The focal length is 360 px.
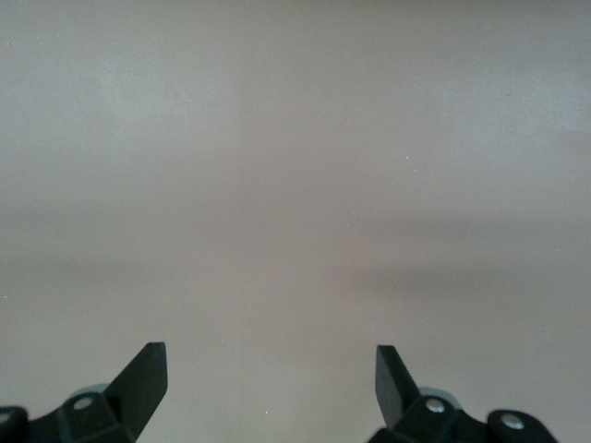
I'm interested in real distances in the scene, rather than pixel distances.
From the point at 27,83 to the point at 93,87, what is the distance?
0.317 ft

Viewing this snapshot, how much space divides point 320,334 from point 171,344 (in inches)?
9.85

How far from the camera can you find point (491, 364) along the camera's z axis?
1.936 feet

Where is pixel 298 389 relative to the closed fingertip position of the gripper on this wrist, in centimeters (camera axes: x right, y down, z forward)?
(1.2, 22.6, 44.4)

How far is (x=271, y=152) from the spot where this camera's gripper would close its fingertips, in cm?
40.0

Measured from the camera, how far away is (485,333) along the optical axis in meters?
0.58

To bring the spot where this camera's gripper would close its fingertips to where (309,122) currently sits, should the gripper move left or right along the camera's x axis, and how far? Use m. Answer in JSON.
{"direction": "right", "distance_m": 0.028}

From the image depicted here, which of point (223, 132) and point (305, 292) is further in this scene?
point (305, 292)

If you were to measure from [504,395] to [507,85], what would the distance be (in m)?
0.50

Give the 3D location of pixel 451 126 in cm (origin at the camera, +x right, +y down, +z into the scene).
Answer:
(22.3, -14.0, 51.7)

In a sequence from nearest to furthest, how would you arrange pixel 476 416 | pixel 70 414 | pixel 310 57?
pixel 70 414
pixel 310 57
pixel 476 416

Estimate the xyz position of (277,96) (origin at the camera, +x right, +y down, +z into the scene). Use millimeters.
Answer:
(-29, -182, 512)

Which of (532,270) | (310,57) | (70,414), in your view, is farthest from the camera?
(532,270)

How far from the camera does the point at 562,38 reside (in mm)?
491

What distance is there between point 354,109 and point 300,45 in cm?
11.6

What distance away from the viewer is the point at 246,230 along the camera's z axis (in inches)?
21.74

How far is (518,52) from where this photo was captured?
0.49 m

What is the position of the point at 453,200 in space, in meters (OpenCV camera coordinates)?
(0.236, -0.034, 0.539)

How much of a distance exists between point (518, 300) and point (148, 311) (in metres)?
0.60

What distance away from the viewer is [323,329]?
584mm

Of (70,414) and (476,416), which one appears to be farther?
(476,416)

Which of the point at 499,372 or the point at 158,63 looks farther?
the point at 499,372

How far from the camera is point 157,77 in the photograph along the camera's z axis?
50.9 cm

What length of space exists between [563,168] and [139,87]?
0.63 meters

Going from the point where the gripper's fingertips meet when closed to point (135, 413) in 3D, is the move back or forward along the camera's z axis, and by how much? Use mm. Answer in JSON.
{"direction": "back", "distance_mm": 43}

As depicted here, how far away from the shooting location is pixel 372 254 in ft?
1.83

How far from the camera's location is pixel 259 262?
56.2 cm
